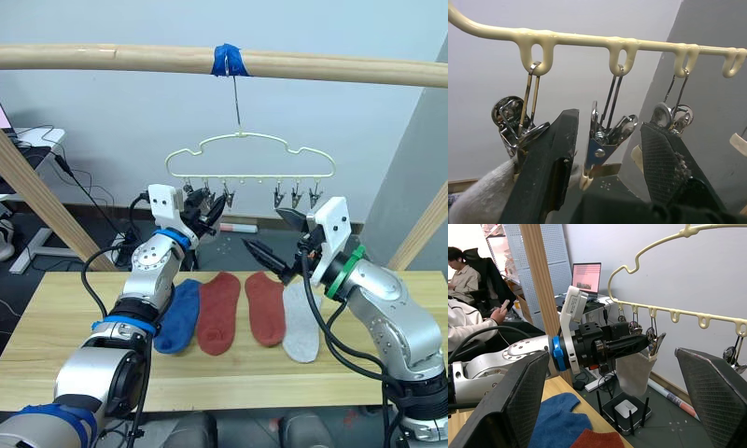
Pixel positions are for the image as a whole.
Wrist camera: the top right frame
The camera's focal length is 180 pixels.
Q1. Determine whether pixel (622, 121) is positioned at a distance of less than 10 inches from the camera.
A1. Yes.

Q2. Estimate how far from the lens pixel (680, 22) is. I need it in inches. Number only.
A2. 31.3

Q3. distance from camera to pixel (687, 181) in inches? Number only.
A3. 2.4

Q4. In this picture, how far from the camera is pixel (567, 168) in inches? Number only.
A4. 2.5

